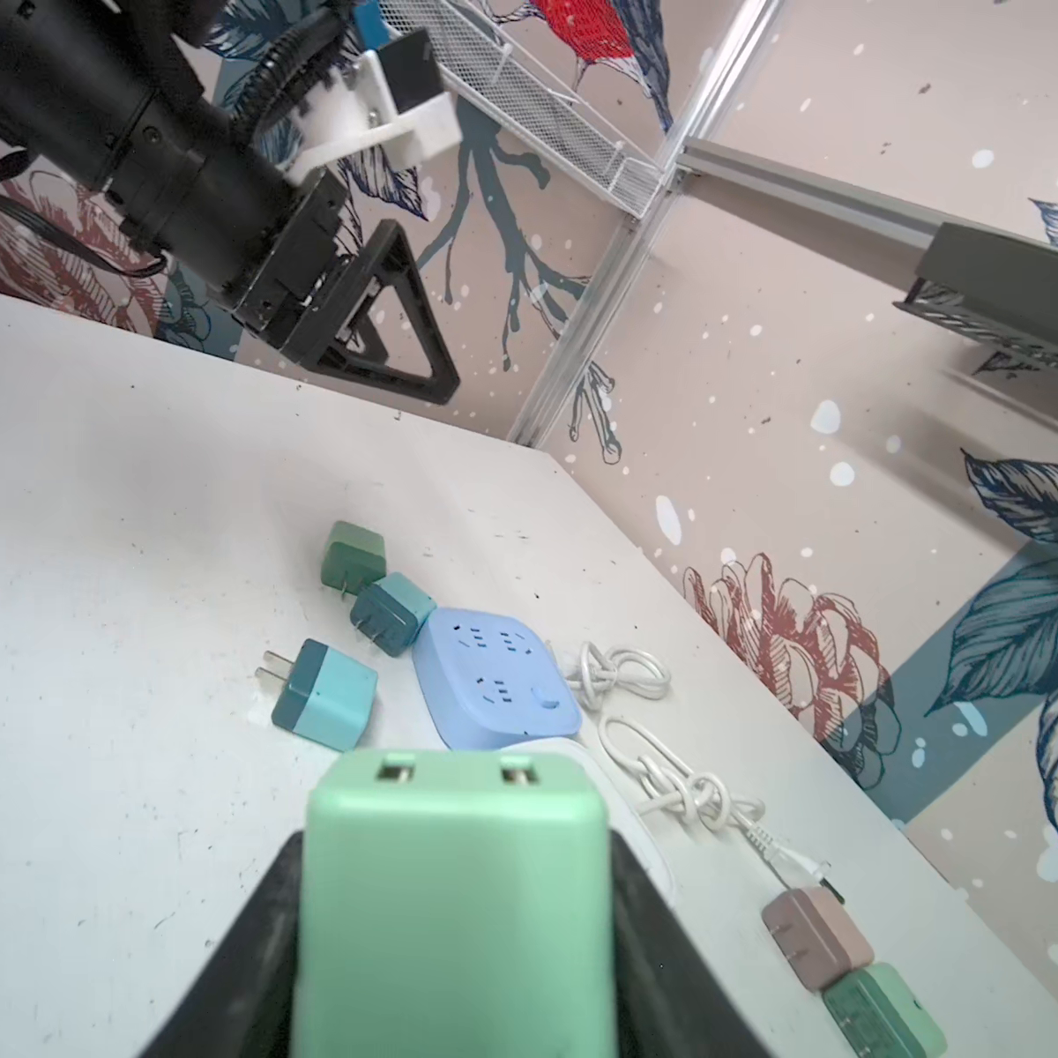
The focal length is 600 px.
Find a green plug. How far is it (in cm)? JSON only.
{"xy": [454, 890], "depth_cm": 7.3}
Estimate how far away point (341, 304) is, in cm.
23.4
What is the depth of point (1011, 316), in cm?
40.3
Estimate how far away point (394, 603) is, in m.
0.384
